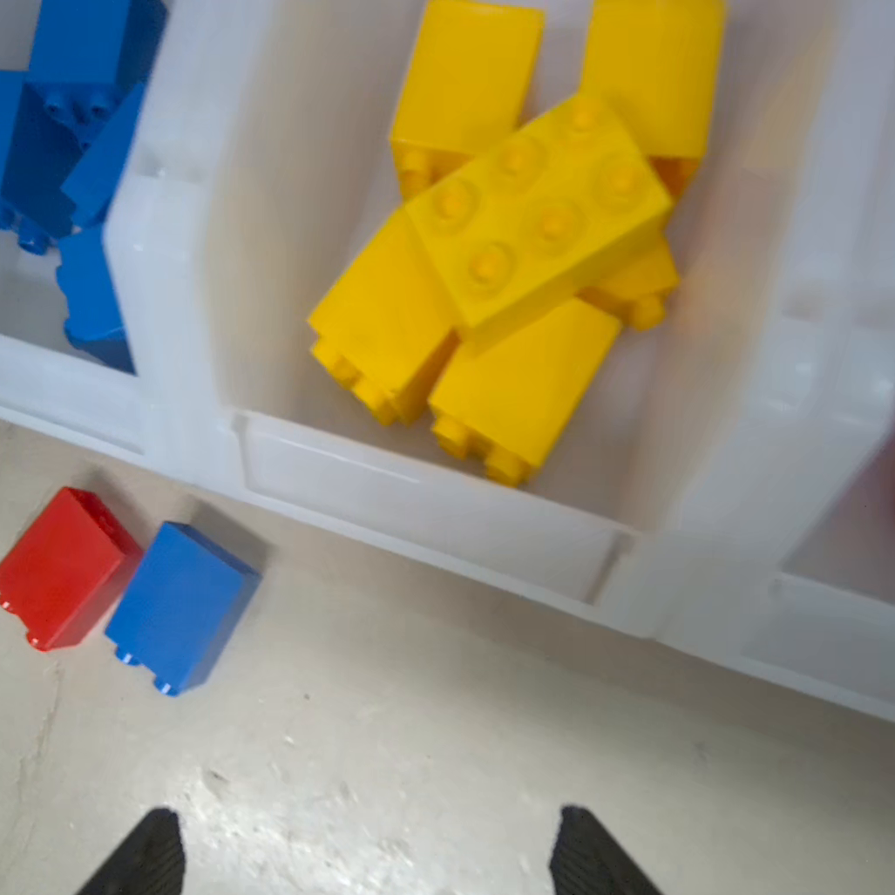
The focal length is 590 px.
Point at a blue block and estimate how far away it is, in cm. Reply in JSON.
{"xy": [194, 586], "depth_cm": 17.9}
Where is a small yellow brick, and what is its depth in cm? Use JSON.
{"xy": [508, 394], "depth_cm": 14.7}
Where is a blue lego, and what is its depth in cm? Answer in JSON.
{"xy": [90, 186], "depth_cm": 17.7}
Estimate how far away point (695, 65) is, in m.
0.146
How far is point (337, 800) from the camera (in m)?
0.180
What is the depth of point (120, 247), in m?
0.120
